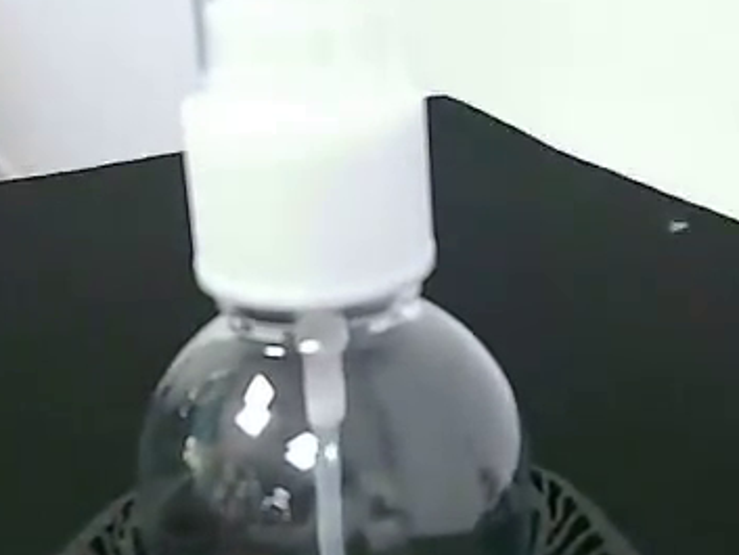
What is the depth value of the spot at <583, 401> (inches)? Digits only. 9.9
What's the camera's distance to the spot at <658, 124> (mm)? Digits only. 442
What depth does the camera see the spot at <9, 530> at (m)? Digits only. 0.204
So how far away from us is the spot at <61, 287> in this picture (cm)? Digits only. 29.0
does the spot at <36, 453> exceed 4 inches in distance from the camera yes
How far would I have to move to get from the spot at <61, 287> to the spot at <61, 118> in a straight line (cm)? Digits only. 71.5
